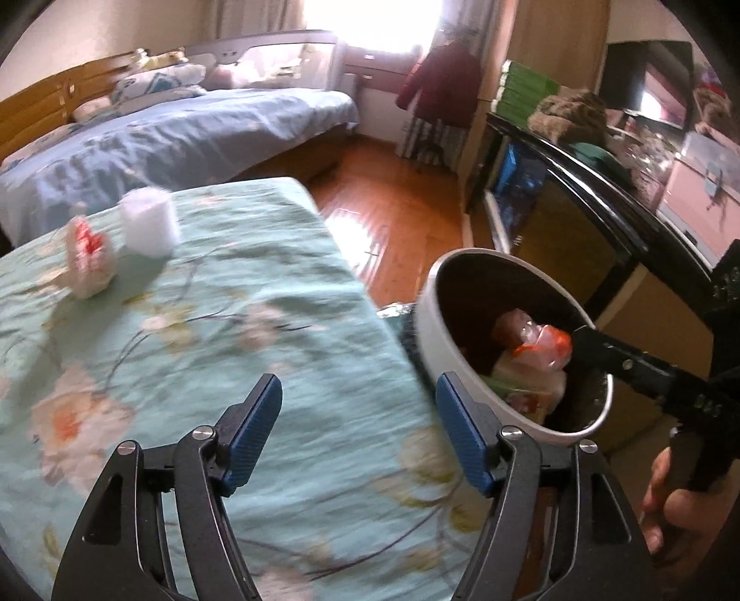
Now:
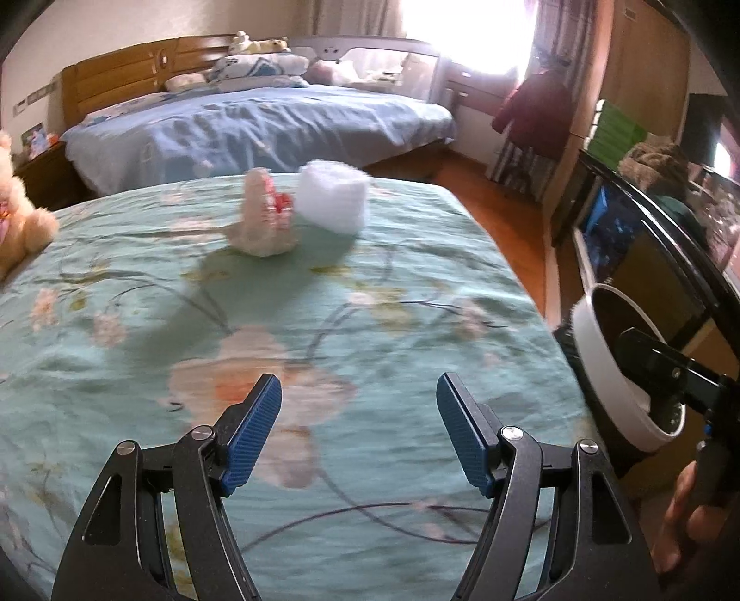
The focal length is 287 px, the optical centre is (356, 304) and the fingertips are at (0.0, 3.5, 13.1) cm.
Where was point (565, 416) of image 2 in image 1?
[389, 430]
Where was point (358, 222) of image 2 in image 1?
[167, 242]
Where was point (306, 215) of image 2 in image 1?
[130, 245]
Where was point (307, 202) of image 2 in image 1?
[127, 233]
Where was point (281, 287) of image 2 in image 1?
[97, 324]
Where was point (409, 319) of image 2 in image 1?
[190, 337]
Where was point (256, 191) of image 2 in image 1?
[71, 240]
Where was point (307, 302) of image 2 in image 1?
[112, 335]
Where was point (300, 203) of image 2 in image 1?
[123, 236]
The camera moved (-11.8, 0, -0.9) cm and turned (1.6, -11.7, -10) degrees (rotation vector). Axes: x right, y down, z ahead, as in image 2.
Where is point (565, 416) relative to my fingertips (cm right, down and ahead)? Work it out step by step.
In image 1: (389, 430)
Lens distortion: too large to triangulate
Estimated depth ≈ 15.8 cm
Right of the camera ≈ 15.5 cm
Down from the camera ≈ 8.4 cm
Offset = (right, down, depth) - fingertips = (15.5, 8.4, 15.8) - (0.0, 3.5, 13.1) = (15.5, 4.9, 2.7) cm
Between the fingers? no
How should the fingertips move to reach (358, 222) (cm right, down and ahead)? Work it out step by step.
In image 1: (167, 242)
Lens distortion: too large to triangulate
Estimated depth ≈ 26.3 cm
Right of the camera ≈ 0.2 cm
Down from the camera ≈ -7.7 cm
Offset = (right, down, depth) - fingertips = (0.2, -7.7, 26.3) - (0.0, 3.5, 13.1) = (0.2, -11.2, 13.2) cm
Between the fingers? no
